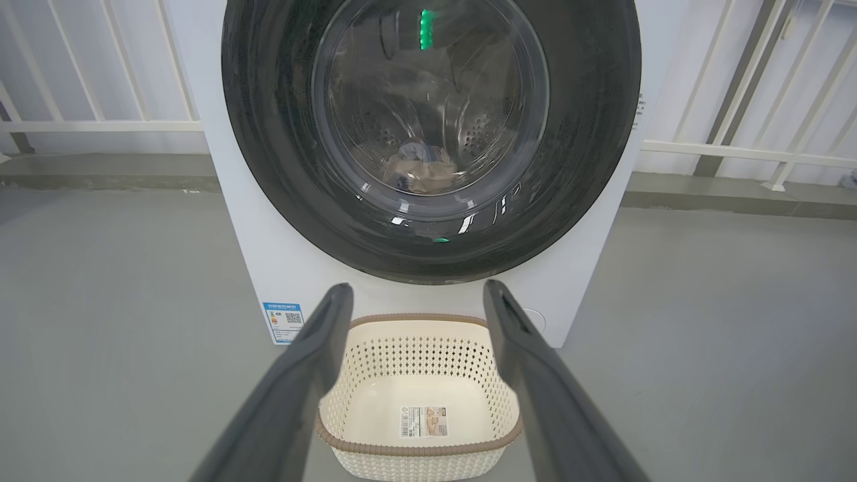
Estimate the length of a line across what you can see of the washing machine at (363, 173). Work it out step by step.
Actual size ≈ 55.7 cm
Edge pixels: (217, 173), (630, 173)
Size in the image = 630 − 217 = 413 px
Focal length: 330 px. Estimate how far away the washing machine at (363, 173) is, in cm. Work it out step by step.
Distance = focal length × actual size / size in the image = 330 × 55.7 / 413 = 44.5 cm
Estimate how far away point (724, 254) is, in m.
0.964
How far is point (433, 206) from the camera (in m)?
0.478
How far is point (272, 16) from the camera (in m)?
0.317
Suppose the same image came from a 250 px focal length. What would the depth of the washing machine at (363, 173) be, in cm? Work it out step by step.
Distance = focal length × actual size / size in the image = 250 × 55.7 / 413 = 33.7 cm
